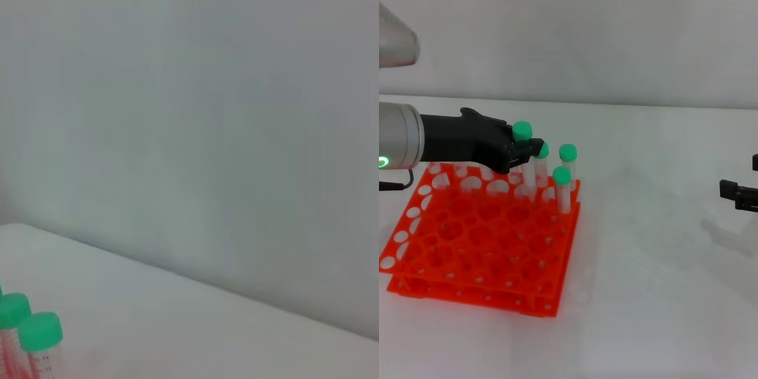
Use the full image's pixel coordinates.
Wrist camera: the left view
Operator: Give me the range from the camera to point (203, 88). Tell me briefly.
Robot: Relative to the camera, point (203, 88) sits at a depth of 21 inches.
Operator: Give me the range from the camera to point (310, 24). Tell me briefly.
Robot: Relative to the camera, point (310, 24) sits at a depth of 18 inches.
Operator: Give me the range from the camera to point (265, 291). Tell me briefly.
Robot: Relative to the camera, point (265, 291) sits at a depth of 22 inches.
